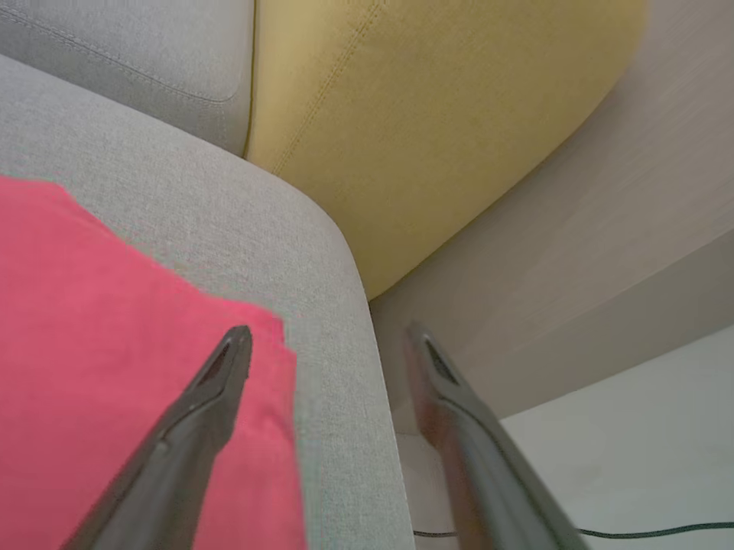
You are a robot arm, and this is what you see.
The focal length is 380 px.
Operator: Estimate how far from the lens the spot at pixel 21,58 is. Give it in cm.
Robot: 31.0 cm.
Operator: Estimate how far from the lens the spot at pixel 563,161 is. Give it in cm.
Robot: 48.5 cm.
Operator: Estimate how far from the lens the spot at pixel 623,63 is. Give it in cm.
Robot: 42.7 cm.
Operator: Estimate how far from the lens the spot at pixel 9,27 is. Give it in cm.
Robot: 30.2 cm.
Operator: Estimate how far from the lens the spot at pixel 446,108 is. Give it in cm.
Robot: 40.2 cm.
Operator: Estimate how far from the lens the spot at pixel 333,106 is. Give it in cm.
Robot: 39.1 cm.
